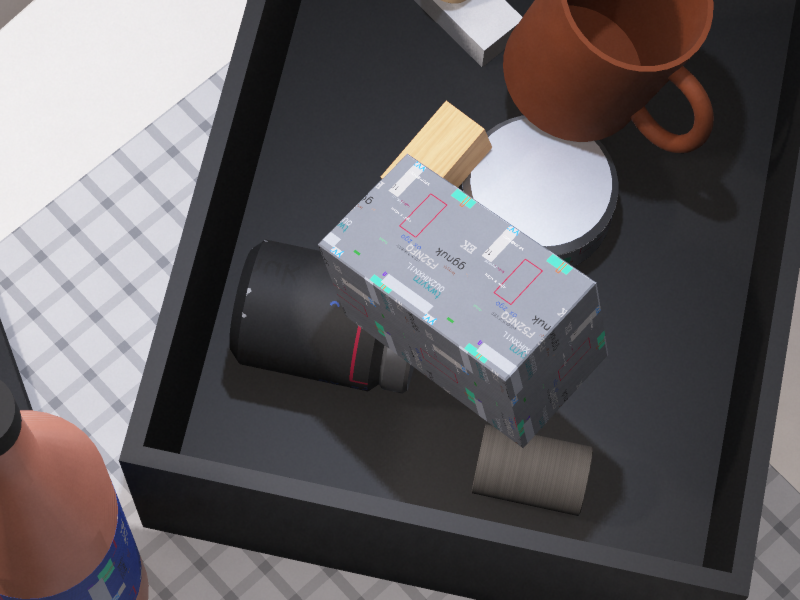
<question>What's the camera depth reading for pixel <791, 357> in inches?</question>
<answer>Approx. 43.7 inches</answer>
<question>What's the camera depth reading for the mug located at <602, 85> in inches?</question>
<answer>Approx. 40.8 inches</answer>
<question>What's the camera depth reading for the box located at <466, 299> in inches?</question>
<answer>Approx. 37.3 inches</answer>
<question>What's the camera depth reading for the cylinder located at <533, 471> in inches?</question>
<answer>Approx. 41.0 inches</answer>
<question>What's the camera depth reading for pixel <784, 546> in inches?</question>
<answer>Approx. 42.2 inches</answer>
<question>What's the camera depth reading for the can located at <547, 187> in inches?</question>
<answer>Approx. 43.4 inches</answer>
